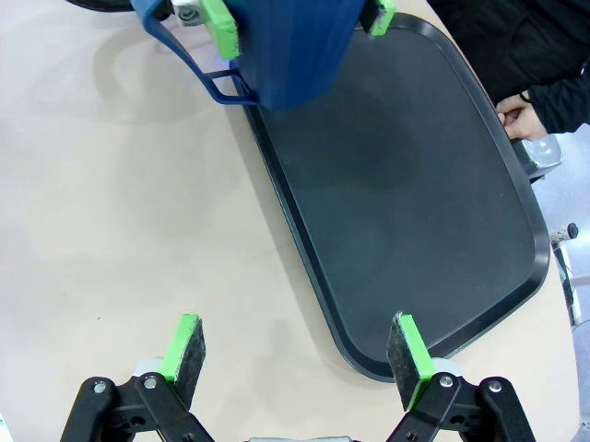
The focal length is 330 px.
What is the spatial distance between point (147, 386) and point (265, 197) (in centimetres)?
19.1

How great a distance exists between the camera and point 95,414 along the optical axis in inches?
2.79

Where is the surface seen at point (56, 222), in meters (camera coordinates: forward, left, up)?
(0.227, 0.201, 0.005)

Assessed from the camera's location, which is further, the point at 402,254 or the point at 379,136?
the point at 379,136

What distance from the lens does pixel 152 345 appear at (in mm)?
222

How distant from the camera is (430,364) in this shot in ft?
0.319

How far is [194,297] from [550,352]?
37.8 cm

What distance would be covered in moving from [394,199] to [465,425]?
216mm

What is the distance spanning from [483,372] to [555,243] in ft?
4.906

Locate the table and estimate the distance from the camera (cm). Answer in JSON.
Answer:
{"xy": [111, 221], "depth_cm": 23.6}

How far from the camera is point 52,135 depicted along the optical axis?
240 mm

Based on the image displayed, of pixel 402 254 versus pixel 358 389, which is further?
pixel 402 254

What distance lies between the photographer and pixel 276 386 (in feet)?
0.758

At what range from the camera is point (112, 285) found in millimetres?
226

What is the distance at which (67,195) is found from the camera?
9.17 inches

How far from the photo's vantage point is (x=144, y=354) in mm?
220

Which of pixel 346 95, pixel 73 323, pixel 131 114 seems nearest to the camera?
pixel 73 323

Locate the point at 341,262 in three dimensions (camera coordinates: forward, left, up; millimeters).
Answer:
(257, -35, -27)
